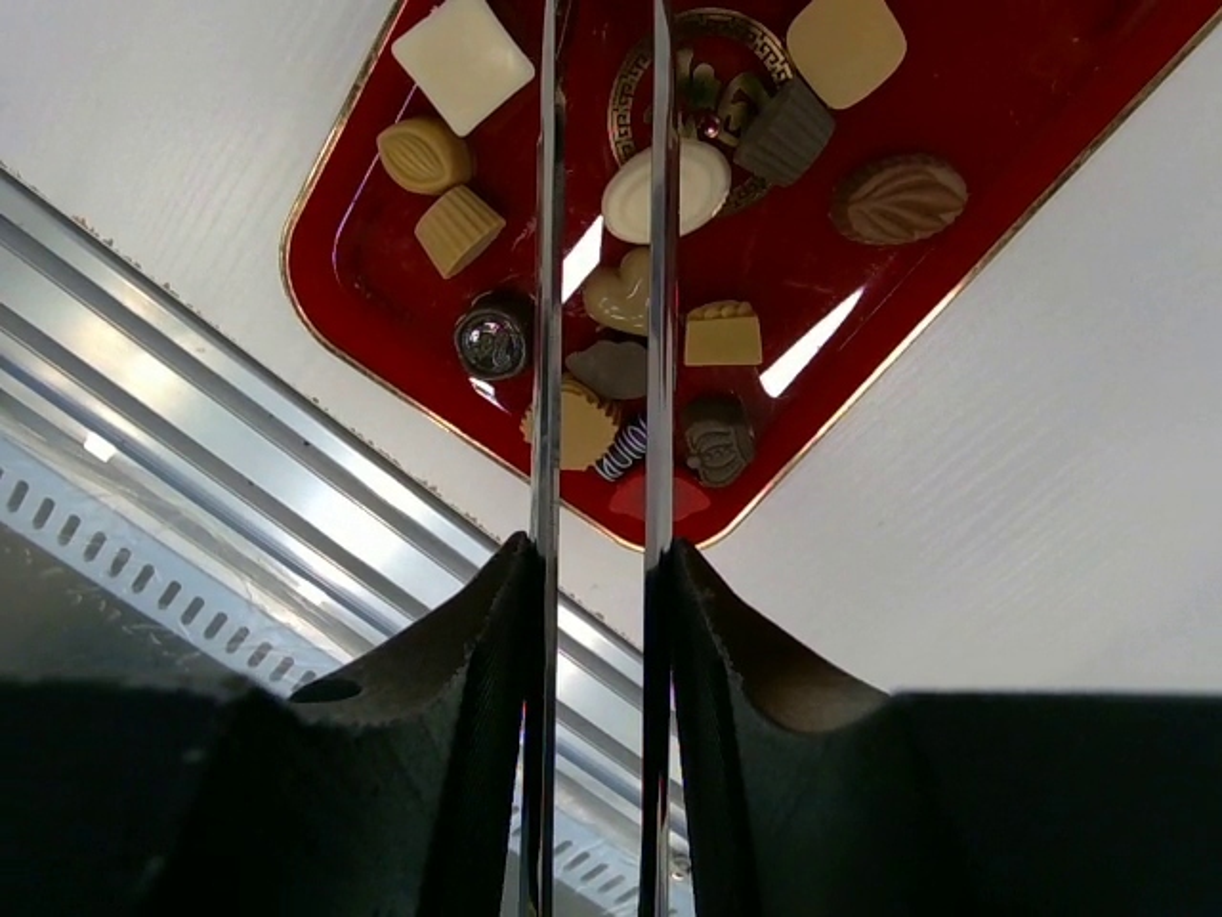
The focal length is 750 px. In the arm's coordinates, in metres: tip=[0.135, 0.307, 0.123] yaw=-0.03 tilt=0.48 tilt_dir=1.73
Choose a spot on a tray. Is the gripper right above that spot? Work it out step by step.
Tray: at (1007, 90)
Spot straight below the gripper: (634, 396)
Offset right in the image ≈ 0.100 m
Offset up in the image ≈ 0.088 m
Image right, in the arm's axes = (cos(yaw), sin(yaw)) = (cos(-0.03), sin(-0.03)) = (1.000, -0.030)
Image up, in the arm's axes = (-sin(yaw), cos(yaw)) = (0.030, 1.000)
Move = offset right * image right + offset up * image up = 0.100 * (1.000, -0.030) + 0.088 * (0.030, 1.000) = (0.103, 0.085) m
Target = tip + move = (0.135, 0.307) + (0.103, 0.085) = (0.238, 0.392) m
Length of the move = sqrt(0.103^2 + 0.085^2) = 0.134 m
Lined up (within 0.02 m)? 0.134 >= 0.02, so no
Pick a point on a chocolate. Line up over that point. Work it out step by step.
Chocolate: at (718, 438)
Spot straight below the gripper: (634, 396)
Offset right in the image ≈ 0.027 m
Offset up in the image ≈ -0.013 m
Image right, in the arm's axes = (cos(yaw), sin(yaw)) = (cos(-0.03), sin(-0.03)) = (1.000, -0.030)
Image up, in the arm's axes = (-sin(yaw), cos(yaw)) = (0.030, 1.000)
Move = offset right * image right + offset up * image up = 0.027 * (1.000, -0.030) + (-0.013) * (0.030, 1.000) = (0.027, -0.014) m
Target = tip + move = (0.135, 0.307) + (0.027, -0.014) = (0.162, 0.293) m
Length of the move = sqrt(0.027^2 + (-0.014)^2) = 0.030 m
Lined up before the move (within 0.02 m)? 0.030 >= 0.02, so no
